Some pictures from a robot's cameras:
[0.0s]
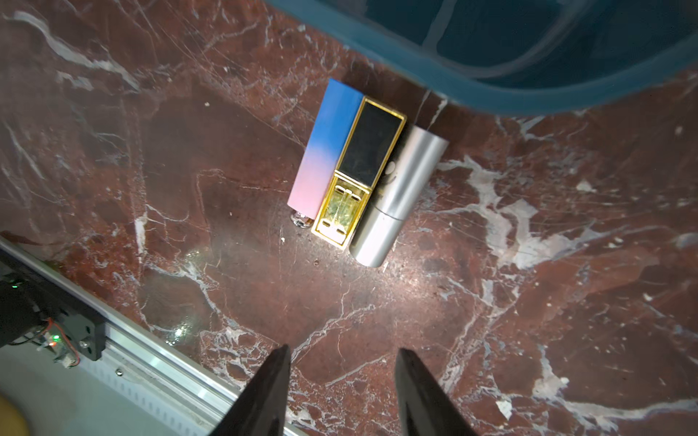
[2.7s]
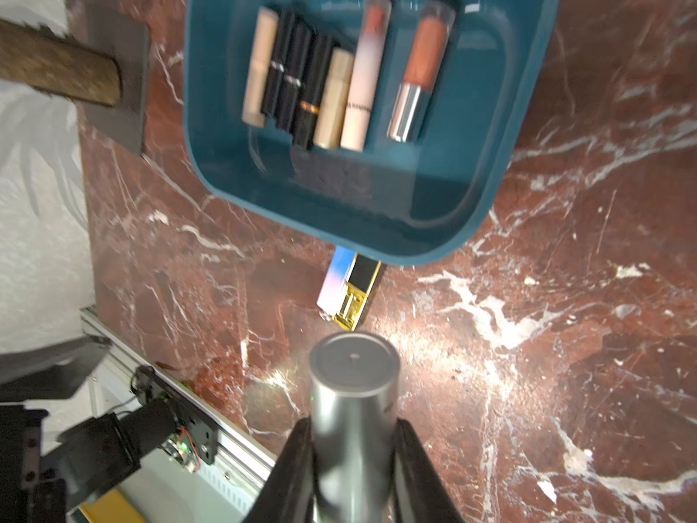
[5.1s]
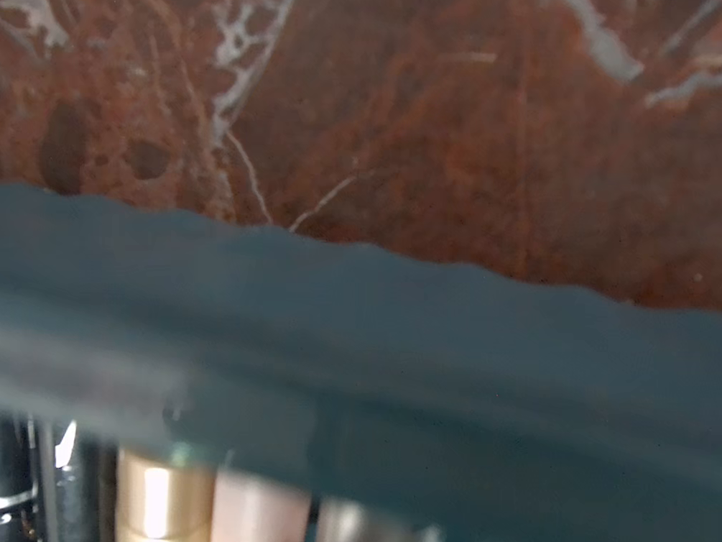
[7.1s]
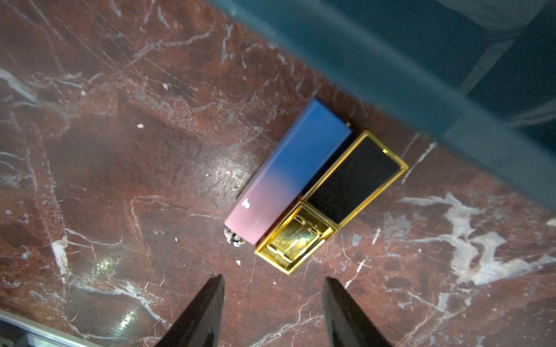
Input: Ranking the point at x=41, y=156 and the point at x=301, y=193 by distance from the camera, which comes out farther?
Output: point at x=41, y=156
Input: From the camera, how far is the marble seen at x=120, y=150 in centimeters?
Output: 11.0
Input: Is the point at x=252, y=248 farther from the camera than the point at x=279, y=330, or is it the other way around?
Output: point at x=279, y=330
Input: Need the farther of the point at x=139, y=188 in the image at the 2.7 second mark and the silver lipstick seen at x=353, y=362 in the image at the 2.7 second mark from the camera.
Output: point at x=139, y=188 in the image at the 2.7 second mark
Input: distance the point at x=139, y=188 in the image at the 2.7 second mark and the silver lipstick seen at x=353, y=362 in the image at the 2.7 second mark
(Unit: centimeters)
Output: 46.9
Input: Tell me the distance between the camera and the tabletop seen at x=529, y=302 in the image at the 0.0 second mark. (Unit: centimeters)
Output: 14.6
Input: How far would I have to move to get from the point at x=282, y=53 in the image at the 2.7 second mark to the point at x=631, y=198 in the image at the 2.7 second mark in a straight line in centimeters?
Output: 26.1
